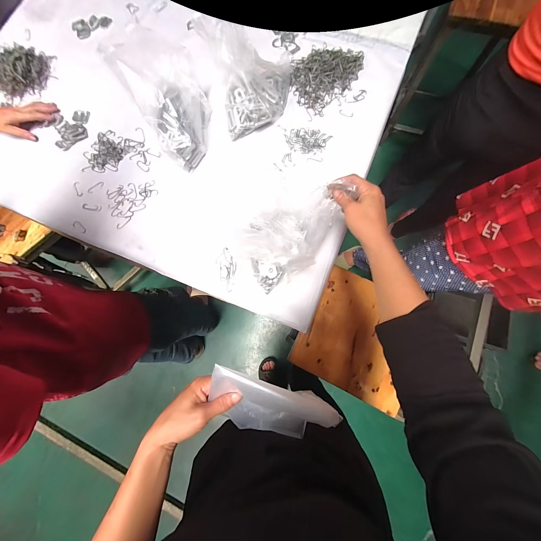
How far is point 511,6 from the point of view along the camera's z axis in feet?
2.507

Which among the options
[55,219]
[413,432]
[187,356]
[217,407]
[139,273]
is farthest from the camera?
[139,273]

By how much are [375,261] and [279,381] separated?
102.9 centimetres

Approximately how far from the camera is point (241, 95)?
1.818ft

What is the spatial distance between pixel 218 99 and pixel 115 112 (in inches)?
11.19

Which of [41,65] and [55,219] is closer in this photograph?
[55,219]

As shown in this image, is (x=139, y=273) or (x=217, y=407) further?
(x=139, y=273)

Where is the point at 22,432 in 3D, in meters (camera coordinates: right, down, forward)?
(-0.278, 0.182, 0.259)

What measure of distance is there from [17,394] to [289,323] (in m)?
0.399

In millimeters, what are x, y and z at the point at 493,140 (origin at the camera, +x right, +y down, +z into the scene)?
(561, -328, 583)

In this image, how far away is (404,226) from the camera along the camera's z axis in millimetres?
1154

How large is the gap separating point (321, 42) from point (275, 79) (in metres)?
0.175

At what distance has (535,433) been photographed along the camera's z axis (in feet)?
3.469

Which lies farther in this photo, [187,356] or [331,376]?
[187,356]

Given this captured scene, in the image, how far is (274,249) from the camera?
1.358 ft

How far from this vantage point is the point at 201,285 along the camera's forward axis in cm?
52.3

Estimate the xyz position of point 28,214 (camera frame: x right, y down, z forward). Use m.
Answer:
(-0.594, -0.137, 0.568)

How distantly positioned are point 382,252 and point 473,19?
3.529 ft

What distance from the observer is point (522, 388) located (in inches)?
43.35

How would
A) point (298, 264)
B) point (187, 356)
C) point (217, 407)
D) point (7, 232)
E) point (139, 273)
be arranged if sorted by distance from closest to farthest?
1. point (217, 407)
2. point (298, 264)
3. point (7, 232)
4. point (187, 356)
5. point (139, 273)

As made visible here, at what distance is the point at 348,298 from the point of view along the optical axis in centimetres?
64.5

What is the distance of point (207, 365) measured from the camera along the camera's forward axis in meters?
1.212

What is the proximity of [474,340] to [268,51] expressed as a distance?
41.99 inches
